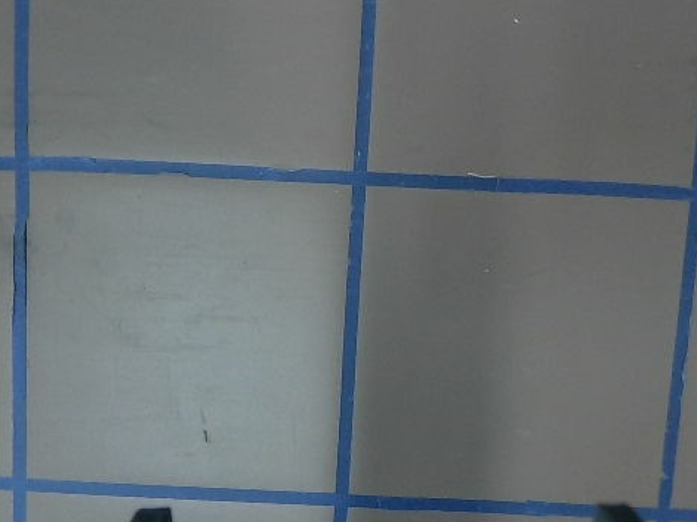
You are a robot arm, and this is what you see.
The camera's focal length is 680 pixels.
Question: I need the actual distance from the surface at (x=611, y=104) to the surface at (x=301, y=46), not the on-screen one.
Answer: Approximately 22.3cm

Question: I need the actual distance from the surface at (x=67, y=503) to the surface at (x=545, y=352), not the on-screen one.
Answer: Approximately 37.2cm

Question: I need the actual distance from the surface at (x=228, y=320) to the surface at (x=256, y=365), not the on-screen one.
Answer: Approximately 4.0cm

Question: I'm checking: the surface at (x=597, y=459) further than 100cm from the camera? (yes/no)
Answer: No

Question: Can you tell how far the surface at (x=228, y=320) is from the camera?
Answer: Approximately 49.5cm

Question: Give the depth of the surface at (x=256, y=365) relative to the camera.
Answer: Approximately 49.8cm

